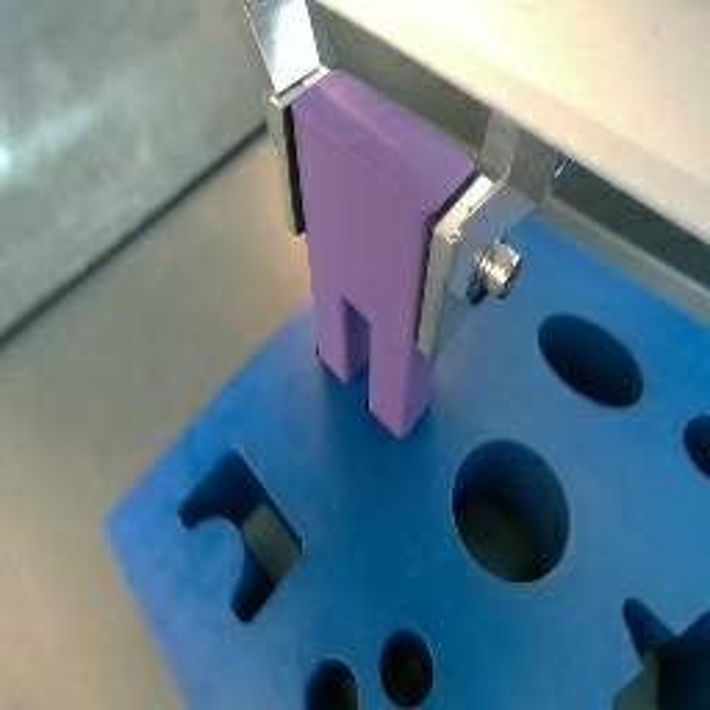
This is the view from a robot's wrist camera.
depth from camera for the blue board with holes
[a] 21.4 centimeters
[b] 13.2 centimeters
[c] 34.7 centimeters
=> [a]
